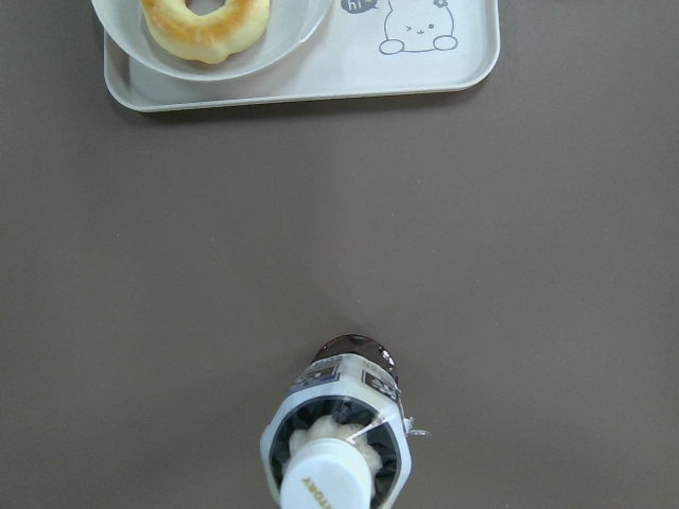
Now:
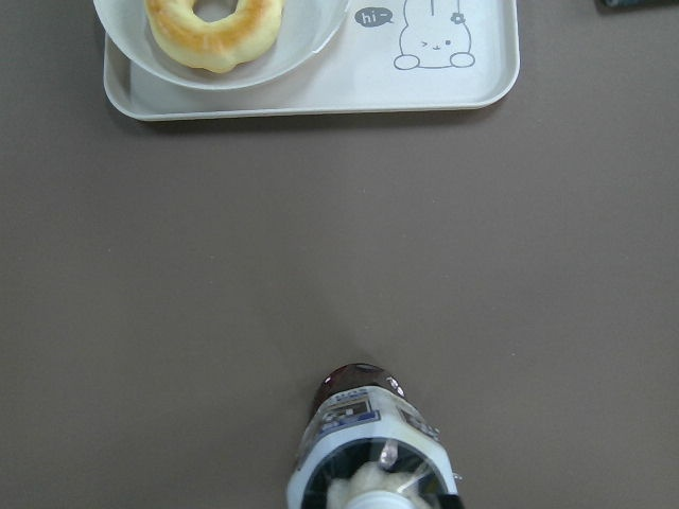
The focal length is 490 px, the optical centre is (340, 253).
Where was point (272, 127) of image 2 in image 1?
[264, 114]
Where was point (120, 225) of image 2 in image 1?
[126, 212]
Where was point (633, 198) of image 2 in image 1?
[611, 172]
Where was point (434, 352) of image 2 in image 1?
[422, 323]
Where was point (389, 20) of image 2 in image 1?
[374, 6]
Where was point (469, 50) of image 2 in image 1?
[452, 33]
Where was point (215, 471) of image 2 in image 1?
[222, 436]
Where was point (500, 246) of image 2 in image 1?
[483, 222]
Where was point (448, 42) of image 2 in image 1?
[431, 26]
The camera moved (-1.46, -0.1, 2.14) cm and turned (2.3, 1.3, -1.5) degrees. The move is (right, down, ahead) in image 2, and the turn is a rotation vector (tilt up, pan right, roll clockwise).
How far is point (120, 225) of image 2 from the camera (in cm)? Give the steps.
Match in image 1: (126, 212)
Lens distortion: small
With the camera's turn undone = (126, 212) rotated by (-2.3, -1.3, 1.5) degrees = (114, 226)
Disparity in x = 114 - 120 = -6 px, too small to triangulate
Depth by eye ≈ 36.5 cm
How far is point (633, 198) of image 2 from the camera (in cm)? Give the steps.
Match in image 1: (611, 172)
Lens distortion: small
With the camera's turn undone = (611, 172) rotated by (-2.3, -1.3, 1.5) degrees = (597, 200)
Disparity in x = 597 - 633 = -36 px
Pixels from centre = 597 - 340 = 257 px
Depth = (focal length * move right - pixels from centre * move ahead) / disparity = (490 * (-1.46) - 257 * 2.14) / (-36) = (-715.4 - 549.98) / (-36) = -1265.38 / (-36) = 35.1 cm
